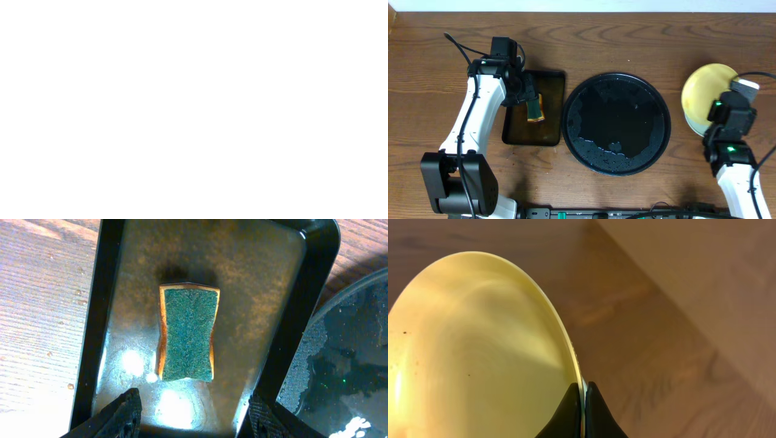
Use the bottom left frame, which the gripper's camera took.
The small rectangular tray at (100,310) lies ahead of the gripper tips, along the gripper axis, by 3.6 in.
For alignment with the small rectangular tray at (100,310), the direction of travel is left.
